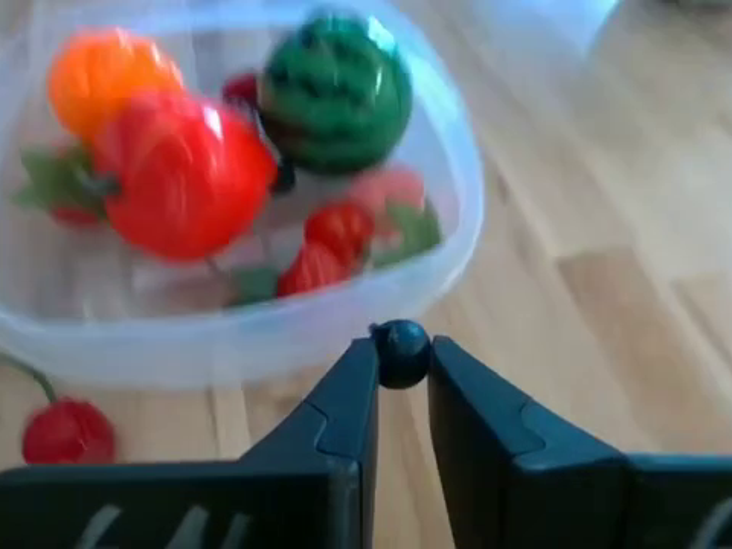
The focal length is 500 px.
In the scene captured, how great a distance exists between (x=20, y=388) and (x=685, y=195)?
29.6 centimetres

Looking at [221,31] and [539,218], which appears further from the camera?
[221,31]

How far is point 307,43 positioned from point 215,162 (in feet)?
0.18

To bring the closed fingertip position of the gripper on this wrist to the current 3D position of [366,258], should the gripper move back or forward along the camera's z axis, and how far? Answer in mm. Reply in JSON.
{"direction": "forward", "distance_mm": 68}

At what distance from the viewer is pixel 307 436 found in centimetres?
6.4

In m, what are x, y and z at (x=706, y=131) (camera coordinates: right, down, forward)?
(0.186, -0.078, 0.273)

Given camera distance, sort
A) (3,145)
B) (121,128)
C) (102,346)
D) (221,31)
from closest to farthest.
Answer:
(102,346) → (121,128) → (3,145) → (221,31)

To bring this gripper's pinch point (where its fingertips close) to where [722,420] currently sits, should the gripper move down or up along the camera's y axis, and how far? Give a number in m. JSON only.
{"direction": "down", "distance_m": 0.035}

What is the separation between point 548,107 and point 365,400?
24.2 centimetres

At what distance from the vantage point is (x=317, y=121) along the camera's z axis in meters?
0.17

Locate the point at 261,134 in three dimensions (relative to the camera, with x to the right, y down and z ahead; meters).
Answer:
(-0.039, -0.052, 0.185)

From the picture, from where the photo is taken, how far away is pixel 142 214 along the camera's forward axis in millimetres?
156

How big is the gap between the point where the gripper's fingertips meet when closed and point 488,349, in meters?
0.09

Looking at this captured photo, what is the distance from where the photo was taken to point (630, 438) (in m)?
0.18

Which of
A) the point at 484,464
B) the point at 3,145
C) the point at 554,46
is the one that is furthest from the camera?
the point at 554,46

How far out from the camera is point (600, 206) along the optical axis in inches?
9.25

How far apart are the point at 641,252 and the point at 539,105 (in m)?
0.10

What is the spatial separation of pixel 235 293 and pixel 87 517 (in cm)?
15.6

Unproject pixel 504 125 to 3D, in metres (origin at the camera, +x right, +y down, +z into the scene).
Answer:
(0.071, -0.076, 0.257)

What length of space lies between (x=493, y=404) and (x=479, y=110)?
21.8cm

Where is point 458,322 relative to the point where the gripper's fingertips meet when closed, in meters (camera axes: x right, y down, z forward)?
(0.027, -0.001, 0.083)

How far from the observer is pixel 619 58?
11.78 inches

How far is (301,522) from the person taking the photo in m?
0.04

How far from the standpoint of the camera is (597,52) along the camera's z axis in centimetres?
30.1

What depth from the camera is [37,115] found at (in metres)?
0.23

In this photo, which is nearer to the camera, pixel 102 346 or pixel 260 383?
pixel 102 346

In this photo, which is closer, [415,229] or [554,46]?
[415,229]
